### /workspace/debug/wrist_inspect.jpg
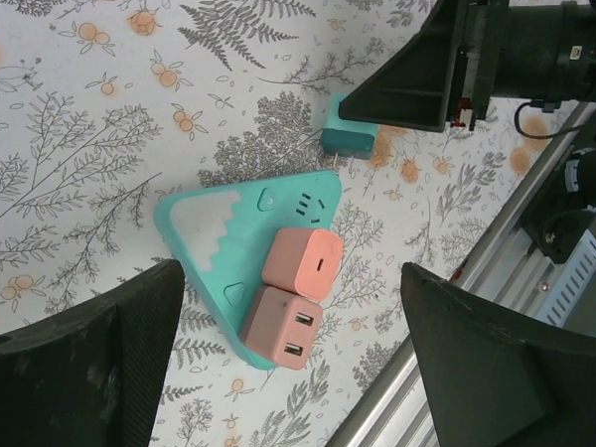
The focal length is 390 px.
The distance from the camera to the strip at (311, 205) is 28.7 cm.
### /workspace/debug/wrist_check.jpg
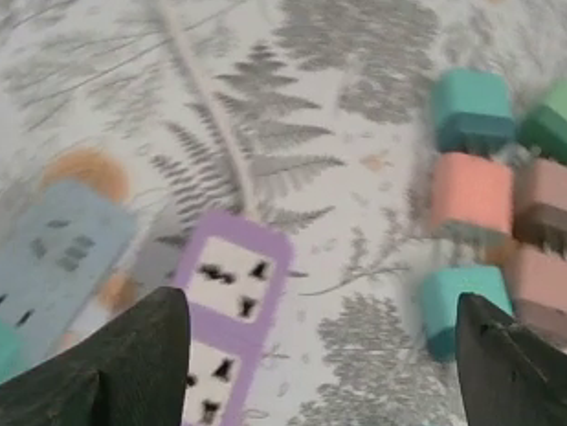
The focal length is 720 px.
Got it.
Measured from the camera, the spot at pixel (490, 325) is 11.7 cm away.
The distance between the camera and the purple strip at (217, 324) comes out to 32.1 cm.
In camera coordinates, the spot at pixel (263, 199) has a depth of 38.7 cm.
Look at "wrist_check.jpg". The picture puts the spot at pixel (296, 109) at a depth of 41.4 cm.
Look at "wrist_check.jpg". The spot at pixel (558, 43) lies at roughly 49.6 cm from the camera.
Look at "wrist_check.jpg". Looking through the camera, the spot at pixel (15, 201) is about 35.1 cm away.
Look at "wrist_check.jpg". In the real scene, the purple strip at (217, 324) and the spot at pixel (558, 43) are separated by 33.0 cm, point to point.
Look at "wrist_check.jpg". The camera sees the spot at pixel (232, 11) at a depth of 43.0 cm.
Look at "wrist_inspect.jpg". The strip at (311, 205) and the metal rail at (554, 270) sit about 30.1 cm from each other.
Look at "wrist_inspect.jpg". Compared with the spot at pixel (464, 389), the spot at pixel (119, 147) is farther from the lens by 17.6 cm.
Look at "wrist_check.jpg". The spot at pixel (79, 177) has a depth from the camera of 36.4 cm.
